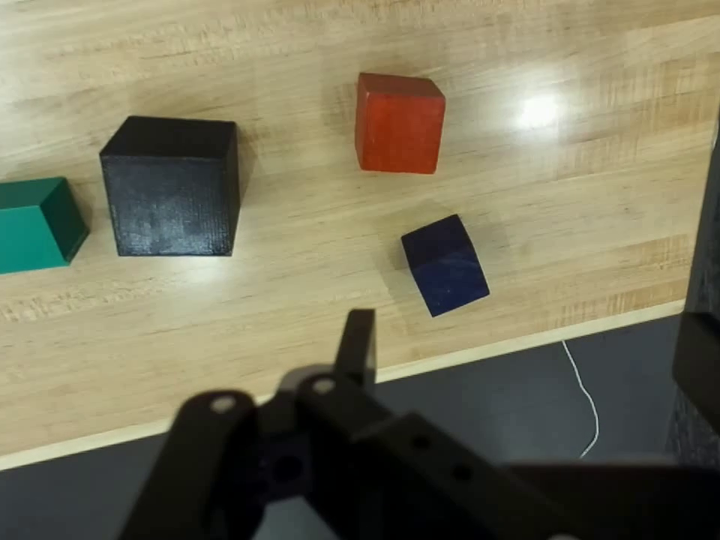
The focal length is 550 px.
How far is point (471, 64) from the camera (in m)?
0.378
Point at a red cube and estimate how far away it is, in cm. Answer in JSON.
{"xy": [401, 124], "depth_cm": 33.8}
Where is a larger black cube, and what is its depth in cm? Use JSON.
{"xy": [172, 196], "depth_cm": 31.6}
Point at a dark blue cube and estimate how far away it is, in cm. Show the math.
Pixel: (445, 265)
Edges: (428, 225), (461, 306)
Size in the image = √((461 − 428)² + (306 − 225)²) = 87 px
True size ≈ 6.9 cm
Distance = focal length × true size / size in the image = 550 × 6.9 / 87 = 43.6 cm
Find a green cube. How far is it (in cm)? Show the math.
Pixel: (25, 226)
Edges: (19, 181), (30, 270)
Size in the image = √((30 − 19)² + (270 − 181)²) = 90 px
True size ≈ 6.0 cm
Distance = focal length × true size / size in the image = 550 × 6.0 / 90 = 36.7 cm
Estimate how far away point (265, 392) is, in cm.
50.7
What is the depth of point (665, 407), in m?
2.267
